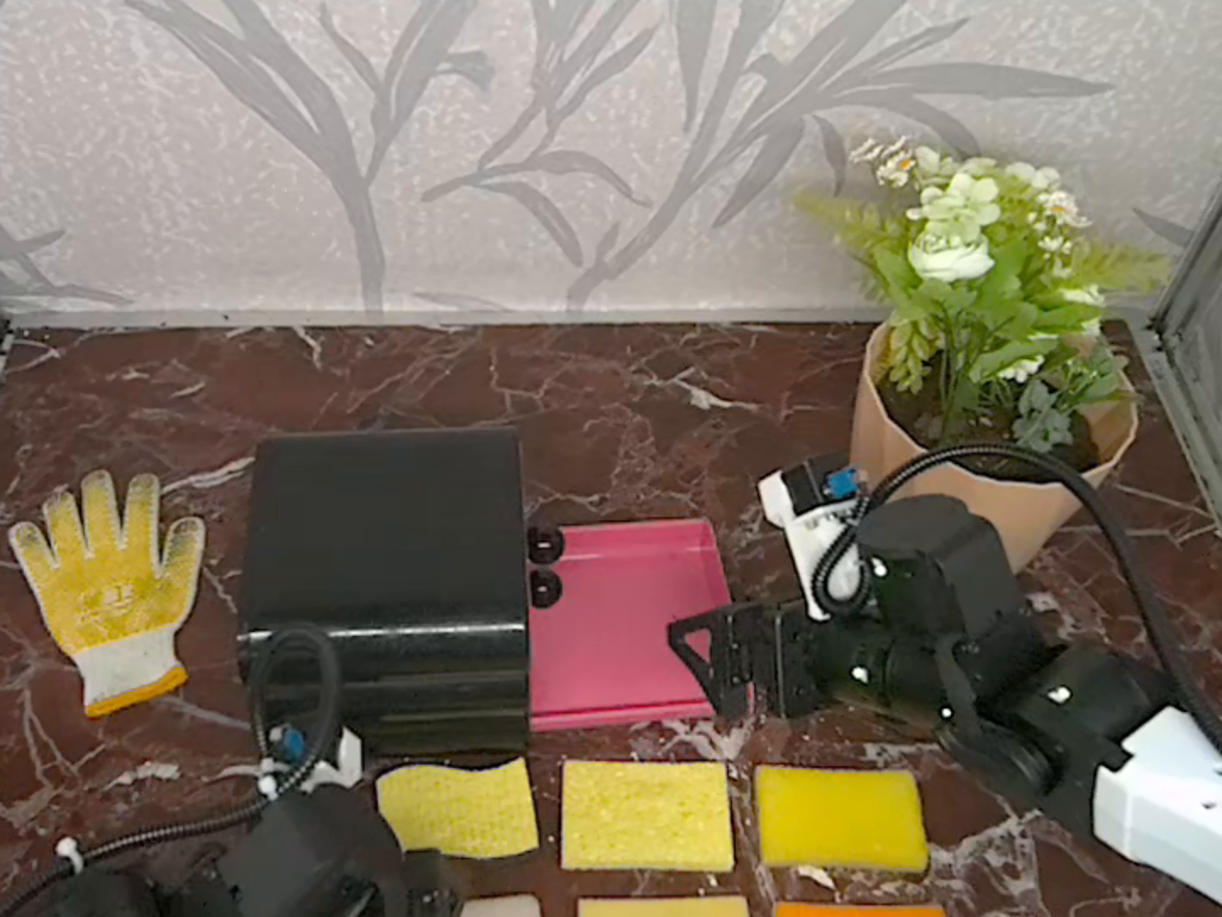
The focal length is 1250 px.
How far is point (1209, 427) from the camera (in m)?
1.210
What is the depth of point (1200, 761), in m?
0.538
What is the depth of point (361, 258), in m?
1.215
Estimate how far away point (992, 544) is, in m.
0.608
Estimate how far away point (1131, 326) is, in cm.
124.3
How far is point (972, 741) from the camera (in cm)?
59.5
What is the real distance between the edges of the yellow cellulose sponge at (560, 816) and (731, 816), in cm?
12.3
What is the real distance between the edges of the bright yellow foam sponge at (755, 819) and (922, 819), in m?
0.121
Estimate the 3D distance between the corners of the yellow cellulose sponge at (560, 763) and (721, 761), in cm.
11.9
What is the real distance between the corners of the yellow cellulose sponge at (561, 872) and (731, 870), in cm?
12.0
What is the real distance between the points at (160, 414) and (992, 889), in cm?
79.8
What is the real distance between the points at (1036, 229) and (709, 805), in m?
0.470
